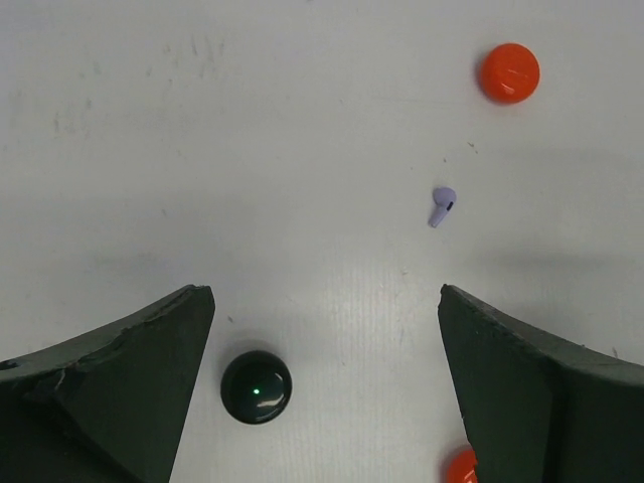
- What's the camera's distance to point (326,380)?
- Around 0.291 m.
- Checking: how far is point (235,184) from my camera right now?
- Around 0.292 m.
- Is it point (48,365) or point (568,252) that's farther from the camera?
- Point (568,252).
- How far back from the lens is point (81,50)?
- Around 0.281 m.
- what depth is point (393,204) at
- Around 0.310 m.
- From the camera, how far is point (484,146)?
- Around 0.326 m.
